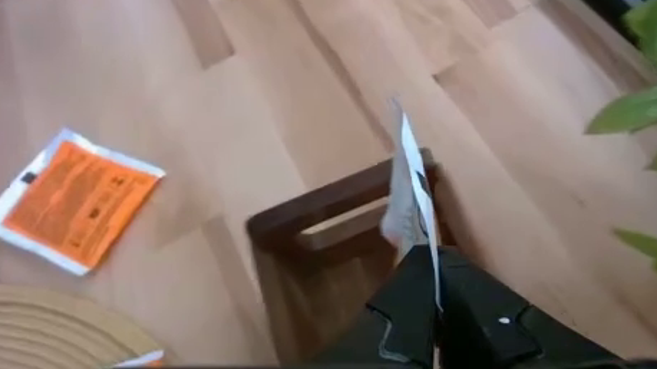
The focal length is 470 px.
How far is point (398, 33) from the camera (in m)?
0.273
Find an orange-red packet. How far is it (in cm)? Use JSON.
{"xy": [63, 210], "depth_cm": 24.9}
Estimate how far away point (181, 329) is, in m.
0.214
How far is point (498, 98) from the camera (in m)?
0.244
